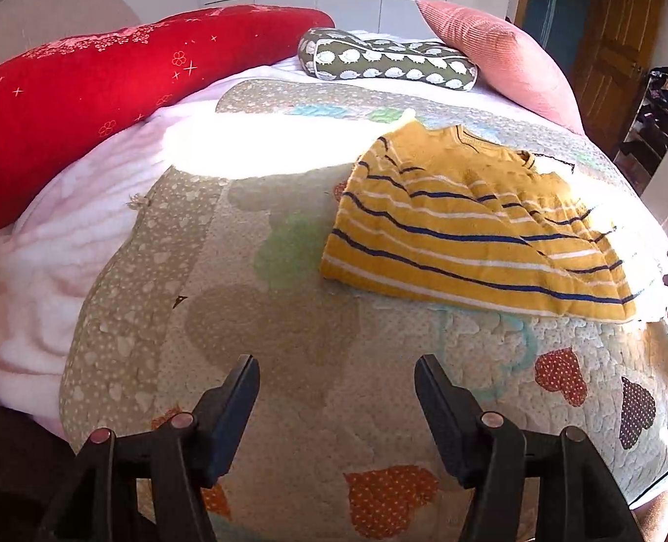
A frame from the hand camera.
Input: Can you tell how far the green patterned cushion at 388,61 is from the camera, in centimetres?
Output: approximately 52.9 cm
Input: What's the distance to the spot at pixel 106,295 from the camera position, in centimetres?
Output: approximately 21.2 cm
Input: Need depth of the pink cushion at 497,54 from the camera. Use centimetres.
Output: approximately 41.9 cm
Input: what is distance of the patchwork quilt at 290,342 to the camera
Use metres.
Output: approximately 0.205 m
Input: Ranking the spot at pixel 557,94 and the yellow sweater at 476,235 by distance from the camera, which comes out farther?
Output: the spot at pixel 557,94
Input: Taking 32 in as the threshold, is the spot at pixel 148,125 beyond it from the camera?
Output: no
